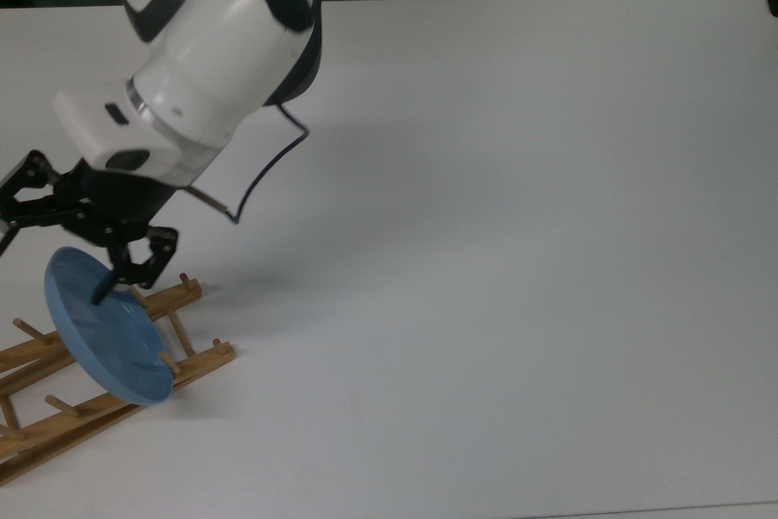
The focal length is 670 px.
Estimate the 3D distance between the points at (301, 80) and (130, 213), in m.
0.20
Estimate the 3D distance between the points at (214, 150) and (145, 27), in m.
0.11
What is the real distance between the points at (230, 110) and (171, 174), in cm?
7.1
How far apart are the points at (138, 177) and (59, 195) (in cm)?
8.2
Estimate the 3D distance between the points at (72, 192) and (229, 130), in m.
0.15
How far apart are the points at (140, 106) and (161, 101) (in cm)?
1.9
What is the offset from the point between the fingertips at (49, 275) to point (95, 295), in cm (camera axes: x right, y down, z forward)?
3.3, 1.9, 2.0
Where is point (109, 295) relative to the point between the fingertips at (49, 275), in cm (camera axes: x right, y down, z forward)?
4.9, 1.9, 1.5
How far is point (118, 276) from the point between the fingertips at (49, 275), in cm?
6.4
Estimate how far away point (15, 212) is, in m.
0.57
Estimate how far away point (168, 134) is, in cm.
50.5
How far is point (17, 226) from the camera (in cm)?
56.8
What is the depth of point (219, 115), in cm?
51.3
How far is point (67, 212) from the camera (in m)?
0.56
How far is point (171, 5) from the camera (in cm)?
50.4
